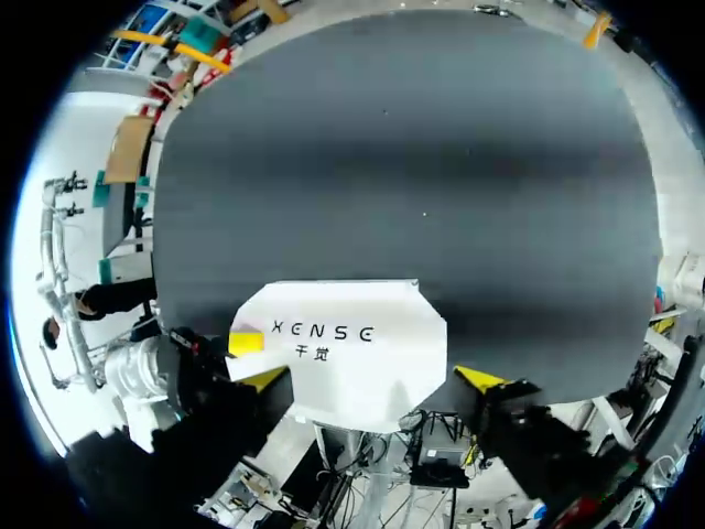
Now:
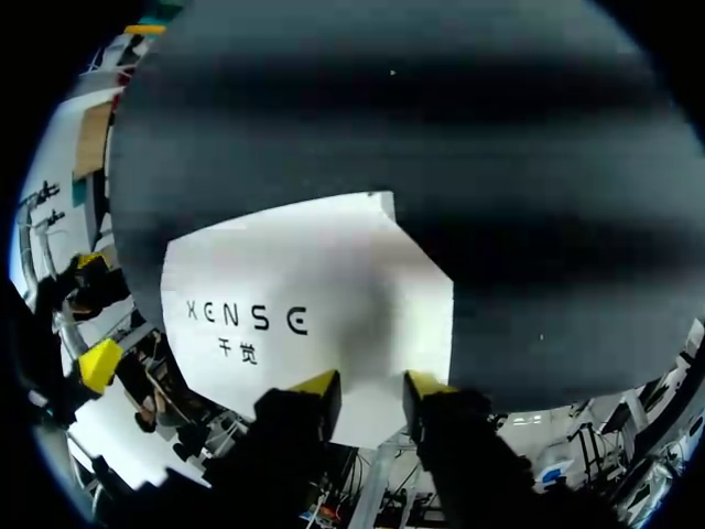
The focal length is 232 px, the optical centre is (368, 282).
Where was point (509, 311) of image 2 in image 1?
[475, 341]
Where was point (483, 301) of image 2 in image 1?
[460, 336]
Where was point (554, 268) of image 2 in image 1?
[500, 318]
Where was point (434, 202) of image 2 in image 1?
[437, 286]
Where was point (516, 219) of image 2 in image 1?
[477, 295]
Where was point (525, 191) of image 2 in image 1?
[484, 280]
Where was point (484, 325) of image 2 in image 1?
[461, 349]
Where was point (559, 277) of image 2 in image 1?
[503, 323]
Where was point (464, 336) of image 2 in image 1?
[450, 355]
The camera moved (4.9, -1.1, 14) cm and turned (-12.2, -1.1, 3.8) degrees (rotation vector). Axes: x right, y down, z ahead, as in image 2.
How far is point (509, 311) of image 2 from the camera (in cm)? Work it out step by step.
Match in image 1: (475, 341)
Lens distortion: too large to triangulate
Depth by eye ~ 13.7 cm
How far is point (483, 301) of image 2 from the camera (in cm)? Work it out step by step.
Match in image 1: (460, 336)
Lens distortion: too large to triangulate
Depth by eye ~ 14.0 cm
